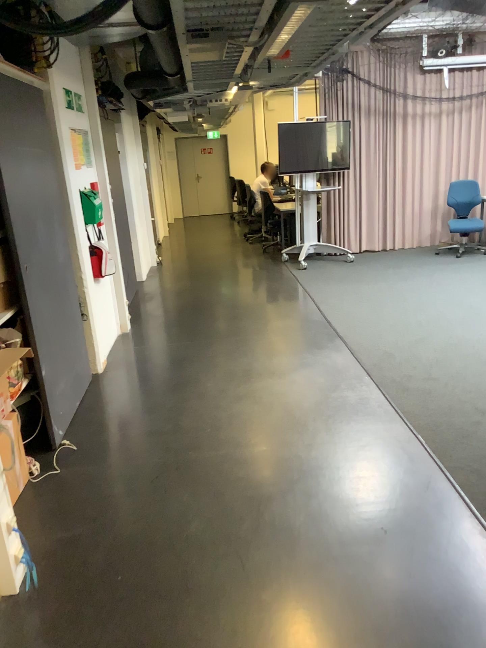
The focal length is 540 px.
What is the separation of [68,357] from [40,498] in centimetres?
100

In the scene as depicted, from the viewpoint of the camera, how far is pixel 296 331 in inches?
188

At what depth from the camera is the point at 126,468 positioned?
2840 mm

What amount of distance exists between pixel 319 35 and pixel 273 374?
222cm

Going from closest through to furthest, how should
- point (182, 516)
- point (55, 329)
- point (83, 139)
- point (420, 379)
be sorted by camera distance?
point (182, 516), point (55, 329), point (420, 379), point (83, 139)

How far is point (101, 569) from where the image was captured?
2.16 m

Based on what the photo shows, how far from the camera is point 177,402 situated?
11.7ft

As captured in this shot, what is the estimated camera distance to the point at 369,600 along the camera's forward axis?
193 centimetres

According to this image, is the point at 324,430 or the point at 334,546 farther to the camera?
the point at 324,430

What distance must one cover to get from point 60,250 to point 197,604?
237cm

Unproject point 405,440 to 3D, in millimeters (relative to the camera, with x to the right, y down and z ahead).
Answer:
(886, 671, 2920)

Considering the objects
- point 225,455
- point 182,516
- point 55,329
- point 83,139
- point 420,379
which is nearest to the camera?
point 182,516

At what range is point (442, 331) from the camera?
4.47 meters

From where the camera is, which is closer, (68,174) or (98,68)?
(68,174)

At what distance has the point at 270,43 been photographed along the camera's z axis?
110 inches

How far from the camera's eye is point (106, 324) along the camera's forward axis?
15.0 feet

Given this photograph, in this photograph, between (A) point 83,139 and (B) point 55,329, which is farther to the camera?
(A) point 83,139

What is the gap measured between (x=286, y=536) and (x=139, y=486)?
0.82 meters

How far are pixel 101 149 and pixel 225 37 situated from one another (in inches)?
97.7

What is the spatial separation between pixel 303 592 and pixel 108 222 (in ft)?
11.9

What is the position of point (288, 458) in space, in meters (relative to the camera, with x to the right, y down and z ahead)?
(0.25, 0.74, 2.83)

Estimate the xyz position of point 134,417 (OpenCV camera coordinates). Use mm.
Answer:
(-681, 637, 3398)

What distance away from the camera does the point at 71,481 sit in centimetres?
277
